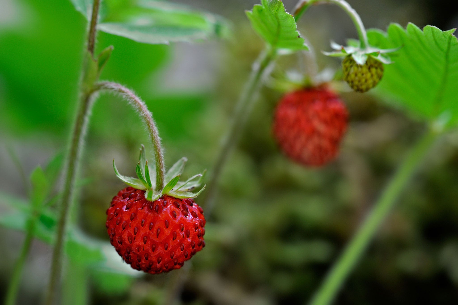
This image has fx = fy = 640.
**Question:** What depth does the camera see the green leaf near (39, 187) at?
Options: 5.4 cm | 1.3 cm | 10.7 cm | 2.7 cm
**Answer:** 10.7 cm

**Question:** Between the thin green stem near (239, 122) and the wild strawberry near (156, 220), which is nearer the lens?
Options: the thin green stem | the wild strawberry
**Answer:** the wild strawberry

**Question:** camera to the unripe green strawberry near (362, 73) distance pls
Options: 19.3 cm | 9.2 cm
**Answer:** 9.2 cm

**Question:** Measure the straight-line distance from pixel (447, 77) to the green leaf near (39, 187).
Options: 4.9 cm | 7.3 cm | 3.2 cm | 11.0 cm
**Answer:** 7.3 cm

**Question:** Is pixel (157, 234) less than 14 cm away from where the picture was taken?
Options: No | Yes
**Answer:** Yes

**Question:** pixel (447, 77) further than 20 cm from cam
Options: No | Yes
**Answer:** No

